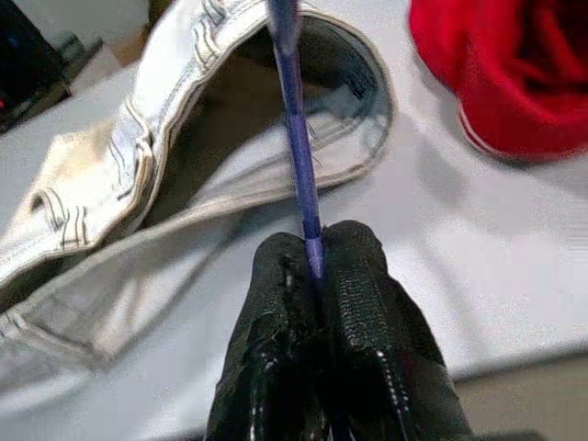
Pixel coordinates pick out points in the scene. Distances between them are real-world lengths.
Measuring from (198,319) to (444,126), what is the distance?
17.0 centimetres

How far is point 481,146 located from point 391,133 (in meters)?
0.050

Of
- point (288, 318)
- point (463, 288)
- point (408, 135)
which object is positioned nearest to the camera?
point (288, 318)

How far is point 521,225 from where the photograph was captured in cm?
15.6

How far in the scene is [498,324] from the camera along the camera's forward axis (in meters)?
0.136

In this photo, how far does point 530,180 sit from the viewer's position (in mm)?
169

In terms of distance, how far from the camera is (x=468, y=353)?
0.444 ft

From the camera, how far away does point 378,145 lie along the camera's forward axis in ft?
0.705

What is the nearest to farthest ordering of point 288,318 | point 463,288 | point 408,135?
point 288,318 → point 463,288 → point 408,135

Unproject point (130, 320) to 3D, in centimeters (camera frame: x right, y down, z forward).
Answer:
(-8.8, 5.6, 19.7)

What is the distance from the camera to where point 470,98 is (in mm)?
180

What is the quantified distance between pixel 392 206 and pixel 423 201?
15mm

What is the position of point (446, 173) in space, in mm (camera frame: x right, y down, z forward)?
(77, -22, 189)

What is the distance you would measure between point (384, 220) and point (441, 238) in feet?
0.095

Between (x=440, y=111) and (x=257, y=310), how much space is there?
0.197m

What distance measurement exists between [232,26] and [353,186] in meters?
0.100

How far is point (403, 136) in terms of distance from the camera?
0.216 m

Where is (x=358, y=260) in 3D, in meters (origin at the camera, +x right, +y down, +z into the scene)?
(0.012, 0.009, 0.072)

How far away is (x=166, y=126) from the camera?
0.596ft

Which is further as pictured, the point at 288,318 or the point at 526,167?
the point at 526,167

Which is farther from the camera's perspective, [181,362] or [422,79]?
[422,79]

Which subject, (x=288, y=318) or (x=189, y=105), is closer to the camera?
(x=288, y=318)

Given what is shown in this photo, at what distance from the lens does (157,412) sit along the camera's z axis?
165 mm
